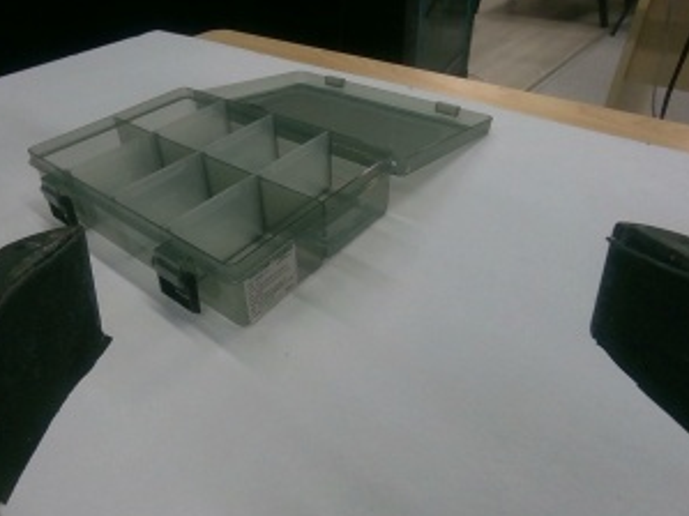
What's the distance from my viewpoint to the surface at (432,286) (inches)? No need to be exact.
10 inches.
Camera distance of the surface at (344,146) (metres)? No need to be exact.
0.31 metres.
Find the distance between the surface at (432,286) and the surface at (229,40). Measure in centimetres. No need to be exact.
58 centimetres.
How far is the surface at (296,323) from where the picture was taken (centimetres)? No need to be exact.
24 centimetres.
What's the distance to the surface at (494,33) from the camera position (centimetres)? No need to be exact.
295 centimetres.
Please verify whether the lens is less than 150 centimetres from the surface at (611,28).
No.
